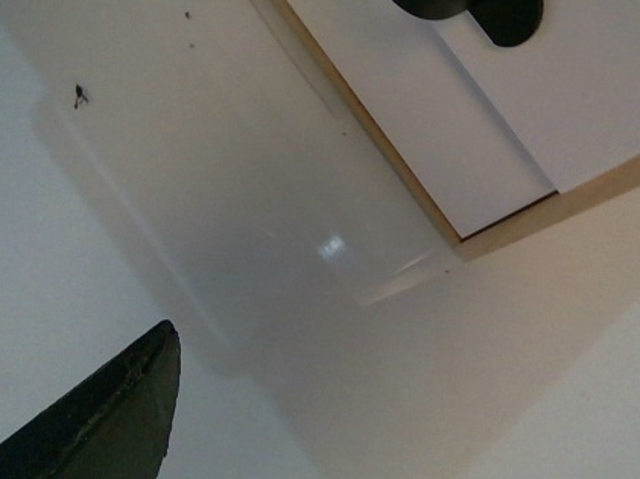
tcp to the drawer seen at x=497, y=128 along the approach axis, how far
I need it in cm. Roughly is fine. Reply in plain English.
Along where the gripper points, the separation between its tips and the drawer seen at x=497, y=128 is 16 centimetres.
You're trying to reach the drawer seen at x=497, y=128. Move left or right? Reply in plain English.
Relative to the gripper, the drawer seen at x=497, y=128 is on the right.
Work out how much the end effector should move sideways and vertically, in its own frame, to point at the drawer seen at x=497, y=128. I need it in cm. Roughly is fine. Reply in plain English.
The in-plane displacement from the gripper axis to the drawer seen at x=497, y=128 amounts to 4 centimetres to the right and 3 centimetres down.
